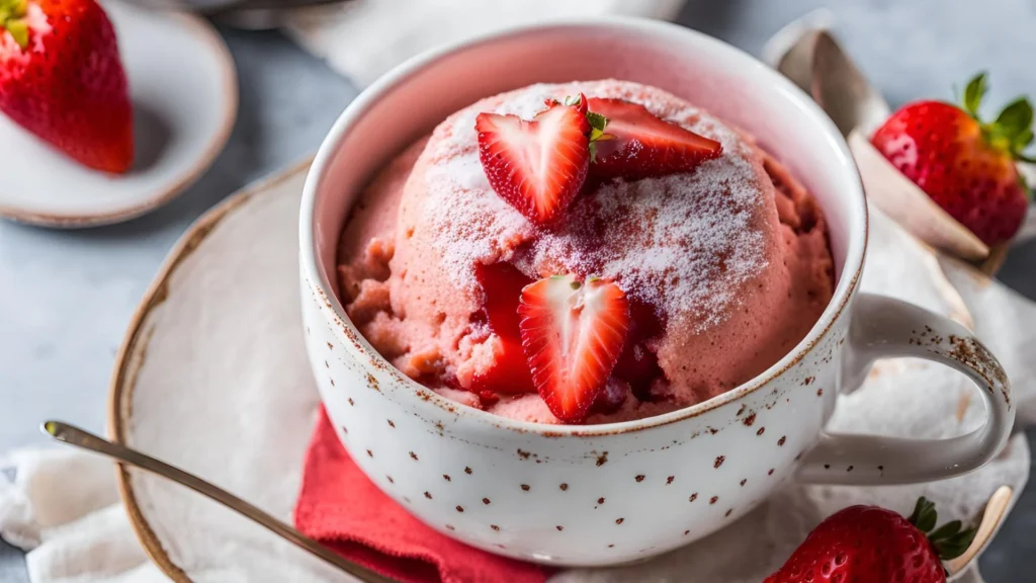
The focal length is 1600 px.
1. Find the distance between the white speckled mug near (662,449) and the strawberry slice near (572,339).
2.3 centimeters
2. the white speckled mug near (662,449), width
9.3 centimeters
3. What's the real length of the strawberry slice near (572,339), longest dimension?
2.3 centimeters
